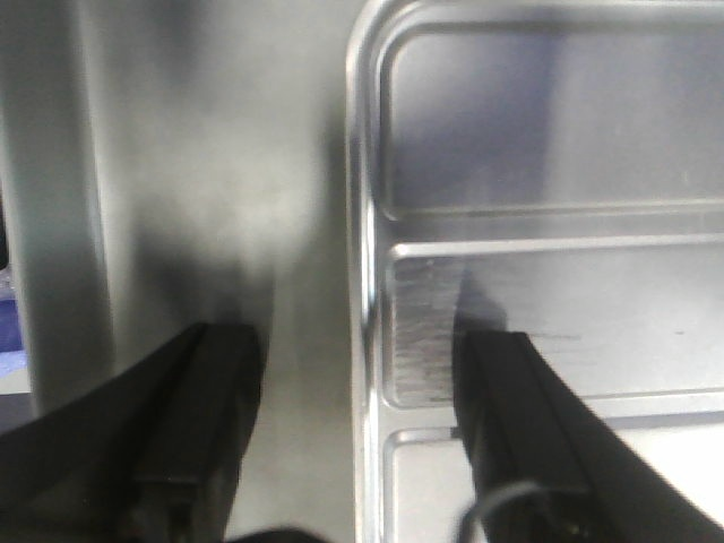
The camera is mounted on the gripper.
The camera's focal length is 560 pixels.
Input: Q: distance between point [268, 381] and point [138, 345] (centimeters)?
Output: 3.1 centimeters
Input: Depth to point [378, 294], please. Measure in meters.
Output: 0.122 meters
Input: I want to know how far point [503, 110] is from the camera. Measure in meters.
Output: 0.116 meters
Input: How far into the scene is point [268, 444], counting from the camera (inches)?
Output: 5.2 inches
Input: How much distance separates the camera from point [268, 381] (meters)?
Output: 0.129 meters
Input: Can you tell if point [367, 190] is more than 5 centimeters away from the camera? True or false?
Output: True
